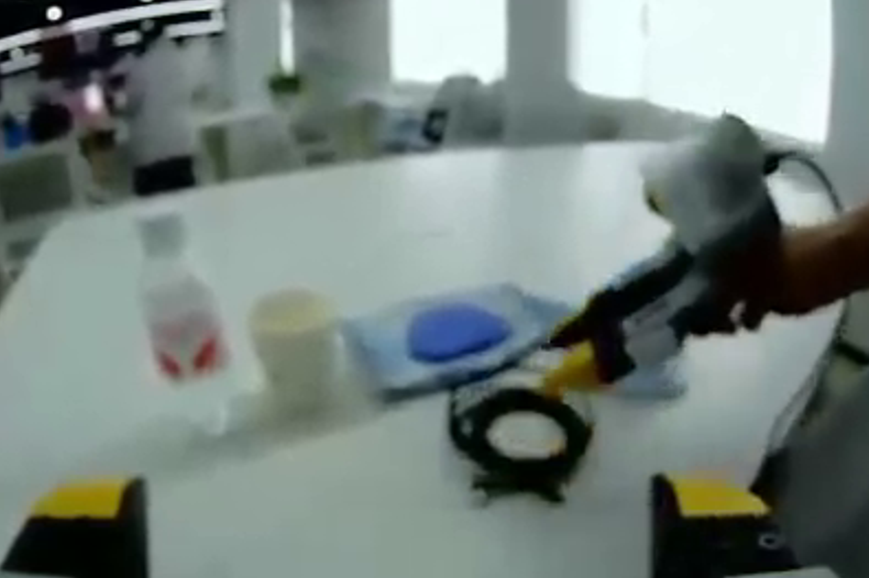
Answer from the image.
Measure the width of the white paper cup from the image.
Maybe 58 millimetres.

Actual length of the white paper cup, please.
About 98 millimetres.

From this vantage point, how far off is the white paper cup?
345 millimetres from the camera.

